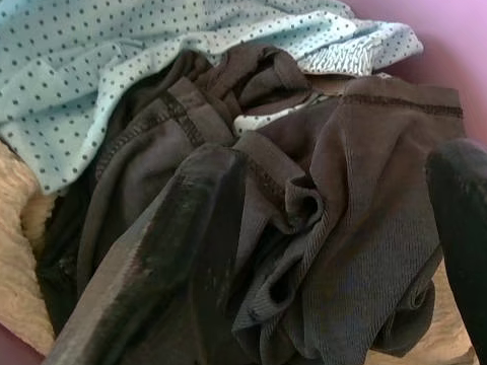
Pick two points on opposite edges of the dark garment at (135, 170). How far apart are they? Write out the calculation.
Real span ≈ 14.0 cm
Edges: (37, 263), (267, 46)
Span in pixels = √((267 - 37)² + (263 - 46)²) = 316 px
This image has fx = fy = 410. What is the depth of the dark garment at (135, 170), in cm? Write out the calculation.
Depth = focal length · real span / span in pixels = 410 · 14.0 / 316 = 18.2 cm
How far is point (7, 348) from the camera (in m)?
0.151
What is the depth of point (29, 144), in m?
0.163
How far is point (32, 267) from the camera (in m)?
0.161
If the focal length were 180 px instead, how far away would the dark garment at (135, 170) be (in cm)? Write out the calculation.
Depth = focal length · real span / span in pixels = 180 · 14.0 / 316 = 8.0 cm
